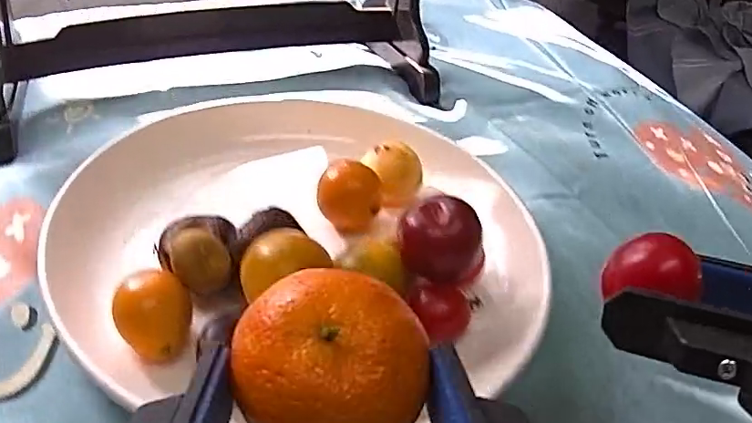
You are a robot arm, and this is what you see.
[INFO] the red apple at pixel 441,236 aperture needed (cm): 3.7
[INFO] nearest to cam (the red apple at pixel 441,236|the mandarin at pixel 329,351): mandarin
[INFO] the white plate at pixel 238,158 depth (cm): 35.4
